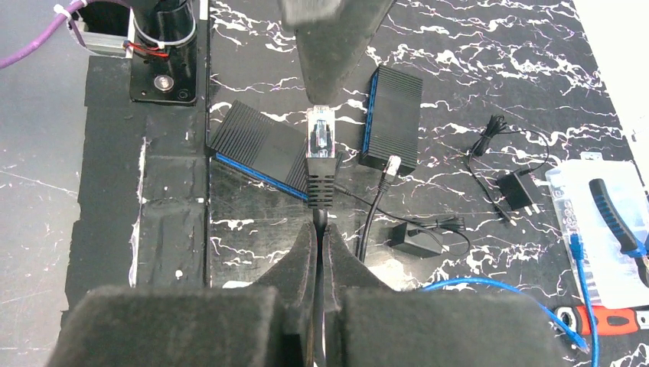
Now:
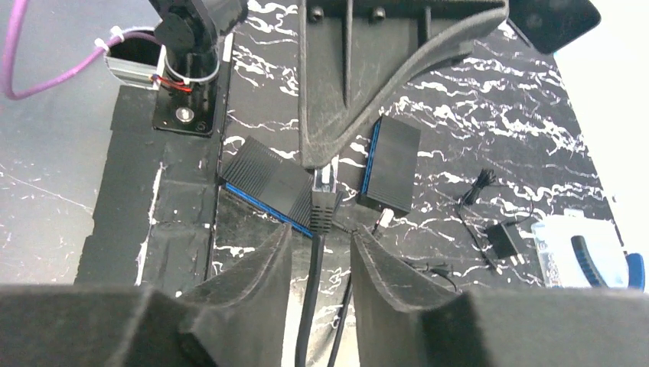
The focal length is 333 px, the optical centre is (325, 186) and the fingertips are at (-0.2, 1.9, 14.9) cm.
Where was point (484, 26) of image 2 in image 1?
out of view
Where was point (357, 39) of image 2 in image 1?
out of view
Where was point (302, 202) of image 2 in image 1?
[299, 167]
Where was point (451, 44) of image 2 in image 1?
out of view
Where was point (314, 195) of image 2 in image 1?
[310, 163]
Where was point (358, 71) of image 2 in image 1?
out of view
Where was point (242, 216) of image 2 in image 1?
[237, 187]
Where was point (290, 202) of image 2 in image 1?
[286, 168]
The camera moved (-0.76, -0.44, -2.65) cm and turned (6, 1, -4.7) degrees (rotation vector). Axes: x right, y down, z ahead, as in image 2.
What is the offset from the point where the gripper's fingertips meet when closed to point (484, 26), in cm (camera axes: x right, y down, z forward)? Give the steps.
In image 1: out of view, so can't triangulate
Depth ~ 15.9 cm
Right of the camera ~ 7.7 cm
Down from the camera ~ -7.8 cm
From the fingertips = (right, down, depth) - fingertips = (7.7, -7.8, 15.9) - (-0.2, 1.9, 14.9) = (7.9, -9.7, 1.0) cm
If I closed now, would that point be between the fingertips? no
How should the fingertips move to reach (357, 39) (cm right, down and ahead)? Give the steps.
In image 1: out of view, so can't triangulate
Depth ~ 16.0 cm
Right of the camera = (x - centre x) * depth / focal length = (357 - 325) * 16.0 / 333 = 1.5 cm
Down from the camera = (y - centre y) * depth / focal length = (39 - 186) * 16.0 / 333 = -7.1 cm
From the fingertips = (right, down, depth) - fingertips = (1.5, -7.1, 16.0) - (-0.2, 1.9, 14.9) = (1.7, -9.0, 1.1) cm
If I closed now, would that point be between the fingertips? no
